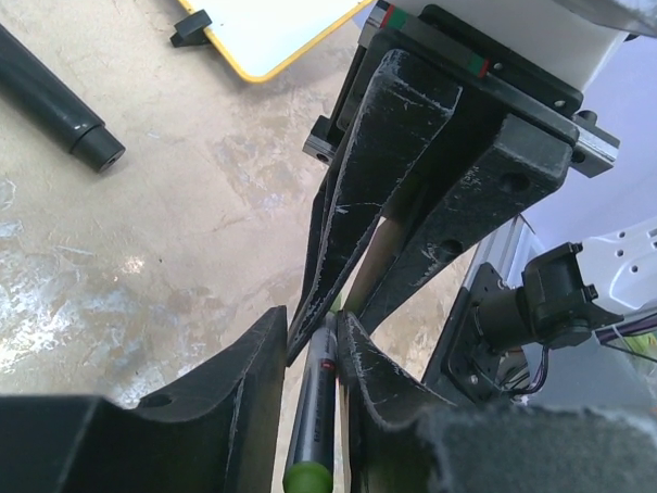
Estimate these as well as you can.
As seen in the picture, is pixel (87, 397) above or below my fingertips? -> Pixel (87, 397) appears below the fingertips in the picture.
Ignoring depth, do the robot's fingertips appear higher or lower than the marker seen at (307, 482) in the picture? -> In the picture, the robot's fingertips appear higher than the marker seen at (307, 482).
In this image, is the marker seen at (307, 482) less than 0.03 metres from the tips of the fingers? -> no
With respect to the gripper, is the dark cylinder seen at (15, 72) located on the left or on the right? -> Pretty sure it's left.
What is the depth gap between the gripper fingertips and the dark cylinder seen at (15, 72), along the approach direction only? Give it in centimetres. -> I'd say 16.9 centimetres.
